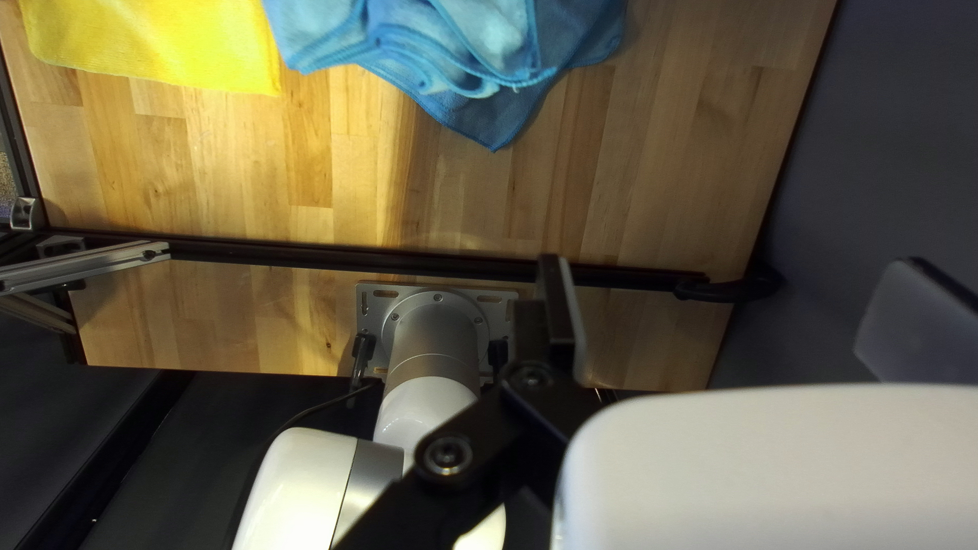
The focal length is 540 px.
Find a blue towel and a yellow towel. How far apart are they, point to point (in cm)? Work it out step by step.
Blue towel: at (458, 46), depth ≈ 48.7 cm
Yellow towel: at (153, 38), depth ≈ 48.5 cm
Difference across the image ≈ 27.5 cm
Depth difference = 48.7 - 48.5 = 0.2 cm
Total distance = √(difference across the image² + depth difference²) = √(27.5² + 0.2²) = 27.5 cm
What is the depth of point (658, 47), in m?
0.529
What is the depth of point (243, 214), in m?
0.564
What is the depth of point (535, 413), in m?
0.094
